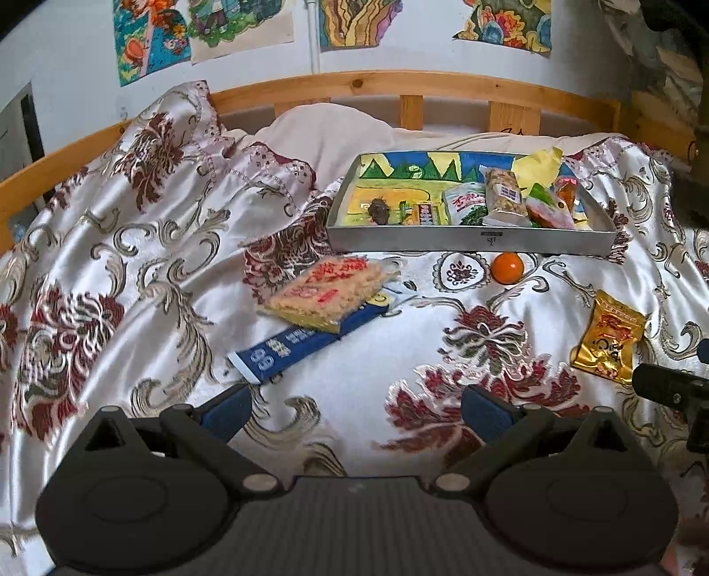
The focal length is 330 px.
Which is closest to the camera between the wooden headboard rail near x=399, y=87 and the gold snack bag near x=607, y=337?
the gold snack bag

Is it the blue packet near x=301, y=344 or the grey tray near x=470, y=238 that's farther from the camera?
the grey tray

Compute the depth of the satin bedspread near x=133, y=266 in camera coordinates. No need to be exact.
316 mm

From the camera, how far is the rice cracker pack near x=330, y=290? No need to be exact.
267 mm

